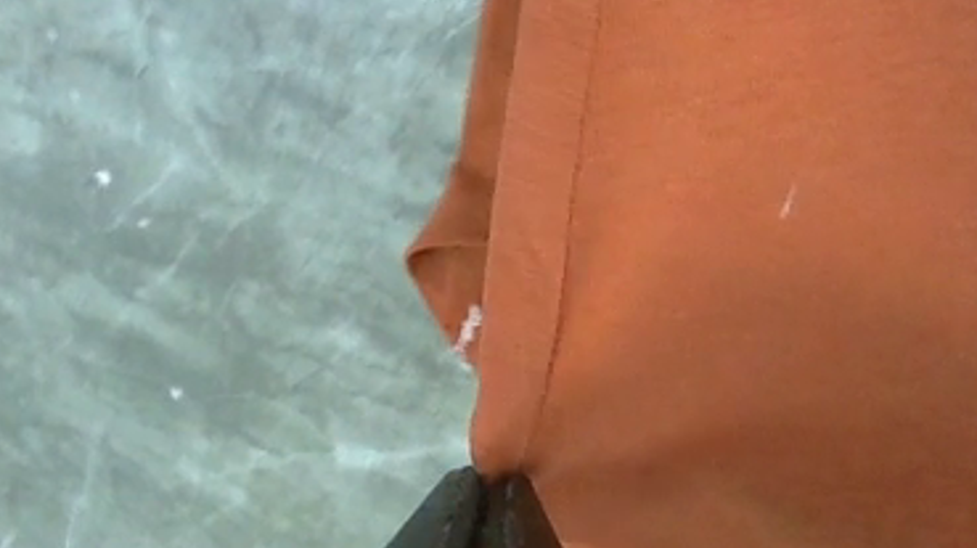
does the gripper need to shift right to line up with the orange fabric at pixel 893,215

yes

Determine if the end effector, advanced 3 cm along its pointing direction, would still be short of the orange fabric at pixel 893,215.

no

